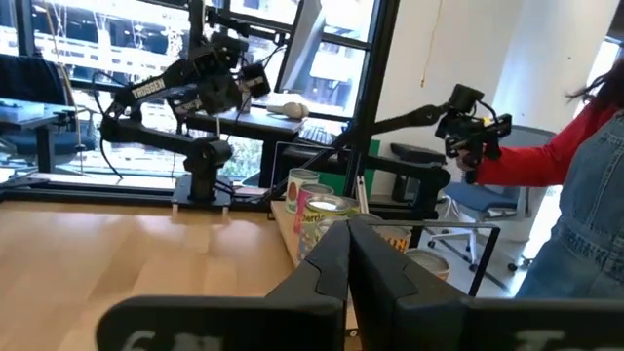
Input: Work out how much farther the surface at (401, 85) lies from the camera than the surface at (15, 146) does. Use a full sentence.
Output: Relative to the camera, the surface at (401, 85) is deeper than the surface at (15, 146) by 0.59 m.
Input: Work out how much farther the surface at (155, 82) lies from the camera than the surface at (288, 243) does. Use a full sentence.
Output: Relative to the camera, the surface at (155, 82) is deeper than the surface at (288, 243) by 0.09 m.
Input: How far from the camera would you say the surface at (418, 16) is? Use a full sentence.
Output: The surface at (418, 16) sits 2.47 m from the camera.
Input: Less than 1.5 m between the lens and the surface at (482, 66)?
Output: Nope.
